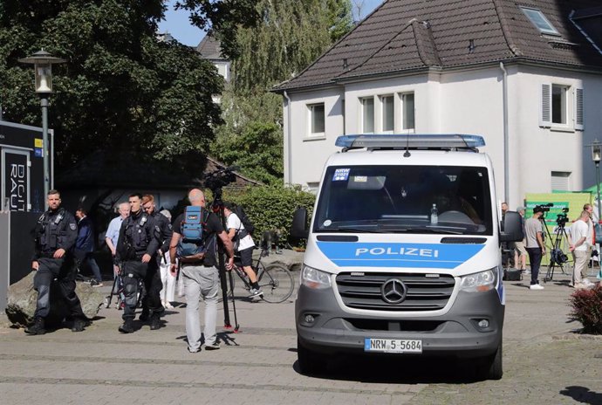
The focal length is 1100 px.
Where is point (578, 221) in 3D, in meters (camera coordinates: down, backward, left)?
(0.41, -24.11, -6.06)

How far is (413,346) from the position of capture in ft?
34.2

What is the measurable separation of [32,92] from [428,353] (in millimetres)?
18872

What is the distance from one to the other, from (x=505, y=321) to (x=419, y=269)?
23.3ft

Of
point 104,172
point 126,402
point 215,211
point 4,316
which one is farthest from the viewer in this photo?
point 104,172

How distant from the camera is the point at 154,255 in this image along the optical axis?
599 inches

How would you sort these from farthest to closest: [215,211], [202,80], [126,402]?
1. [202,80]
2. [215,211]
3. [126,402]

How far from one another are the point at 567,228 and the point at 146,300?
1832cm

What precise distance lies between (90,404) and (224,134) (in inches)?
1887

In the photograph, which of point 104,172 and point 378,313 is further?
point 104,172

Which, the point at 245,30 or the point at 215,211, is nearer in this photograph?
the point at 215,211

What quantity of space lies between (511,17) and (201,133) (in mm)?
14000

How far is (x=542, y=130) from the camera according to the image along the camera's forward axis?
38000 mm

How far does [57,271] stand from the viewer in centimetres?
1490

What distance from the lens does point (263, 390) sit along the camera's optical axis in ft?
33.8

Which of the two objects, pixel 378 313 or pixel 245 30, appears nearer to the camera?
pixel 378 313

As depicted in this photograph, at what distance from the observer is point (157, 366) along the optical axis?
11.9m

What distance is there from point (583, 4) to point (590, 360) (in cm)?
3374

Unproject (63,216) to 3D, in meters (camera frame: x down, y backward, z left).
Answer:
(0.18, -14.80, 3.19)

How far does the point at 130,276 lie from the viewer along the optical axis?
591 inches

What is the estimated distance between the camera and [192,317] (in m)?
12.9

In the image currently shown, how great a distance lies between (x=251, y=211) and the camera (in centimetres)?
3681

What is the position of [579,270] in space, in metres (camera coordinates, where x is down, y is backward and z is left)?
(1.50, -24.39, -6.17)
